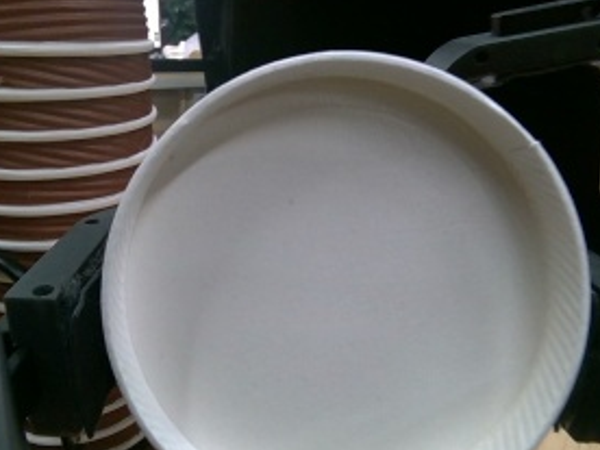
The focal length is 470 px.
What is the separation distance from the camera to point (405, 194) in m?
0.086

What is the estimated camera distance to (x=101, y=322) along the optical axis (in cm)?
8.0

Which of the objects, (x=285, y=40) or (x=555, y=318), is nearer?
(x=555, y=318)

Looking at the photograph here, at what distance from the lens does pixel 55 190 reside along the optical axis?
16.5 cm

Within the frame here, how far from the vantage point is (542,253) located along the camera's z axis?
0.083 m

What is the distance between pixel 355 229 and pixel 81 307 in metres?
0.048

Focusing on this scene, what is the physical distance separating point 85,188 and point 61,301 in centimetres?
11.3

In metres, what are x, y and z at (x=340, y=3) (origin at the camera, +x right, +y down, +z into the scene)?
(0.108, -0.618, 1.334)

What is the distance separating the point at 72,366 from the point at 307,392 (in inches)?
1.56

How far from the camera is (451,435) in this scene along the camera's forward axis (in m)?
0.082

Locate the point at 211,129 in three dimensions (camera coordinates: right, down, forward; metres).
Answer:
(-0.015, -0.016, 0.079)

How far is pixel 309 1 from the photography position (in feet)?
4.534

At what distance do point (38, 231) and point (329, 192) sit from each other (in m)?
0.131

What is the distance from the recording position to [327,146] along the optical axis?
8.5 cm

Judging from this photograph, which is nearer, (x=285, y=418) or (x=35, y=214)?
(x=285, y=418)

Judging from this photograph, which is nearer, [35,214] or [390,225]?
[390,225]

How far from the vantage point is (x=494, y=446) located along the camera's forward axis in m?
0.079

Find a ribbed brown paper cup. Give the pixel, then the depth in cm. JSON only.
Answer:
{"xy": [44, 120], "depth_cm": 15.6}
